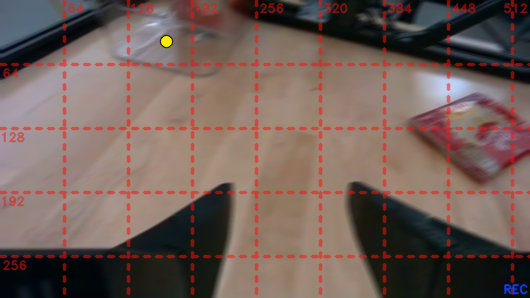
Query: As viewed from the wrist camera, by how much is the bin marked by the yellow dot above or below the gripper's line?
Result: up: 7.3 cm
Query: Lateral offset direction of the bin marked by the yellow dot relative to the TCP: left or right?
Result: left
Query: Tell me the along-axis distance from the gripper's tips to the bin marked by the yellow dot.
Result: about 32.3 cm
